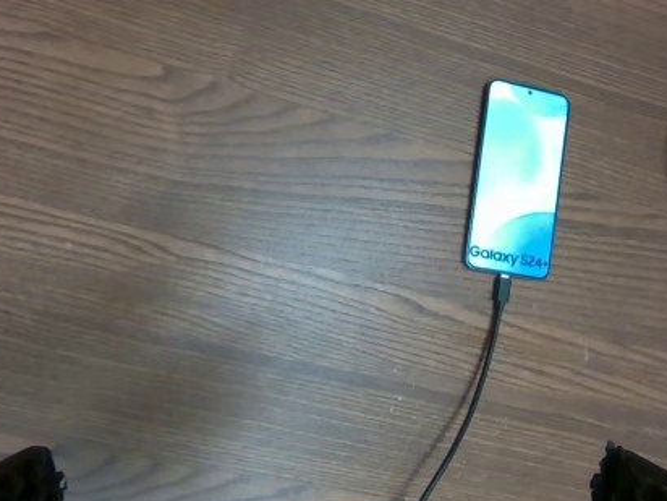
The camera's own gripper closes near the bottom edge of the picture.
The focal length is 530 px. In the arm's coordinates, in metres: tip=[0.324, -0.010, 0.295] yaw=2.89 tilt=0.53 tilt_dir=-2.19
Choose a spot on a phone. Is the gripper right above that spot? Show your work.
Phone: pixel (512, 226)
Going straight down, the gripper lands at: (227, 352)
Gap right in the picture ≈ 0.227 m
Gap up in the picture ≈ 0.103 m
Picture right, in the arm's axes = (cos(yaw), sin(yaw)) = (cos(2.89), sin(2.89)) = (-0.969, 0.249)
Picture up, in the arm's axes = (-sin(yaw), cos(yaw)) = (-0.249, -0.969)
Move = gap right * picture right + gap up * picture up = 0.227 * (-0.969, 0.249) + 0.103 * (-0.249, -0.969) = (-0.246, -0.043) m
New position = tip + move = (0.324, -0.010) + (-0.246, -0.043) = (0.078, -0.053) m
Length of the move = sqrt((-0.246)^2 + (-0.043)^2) = 0.250 m
Lined up (within 0.02 m)? 0.250 >= 0.02, so no
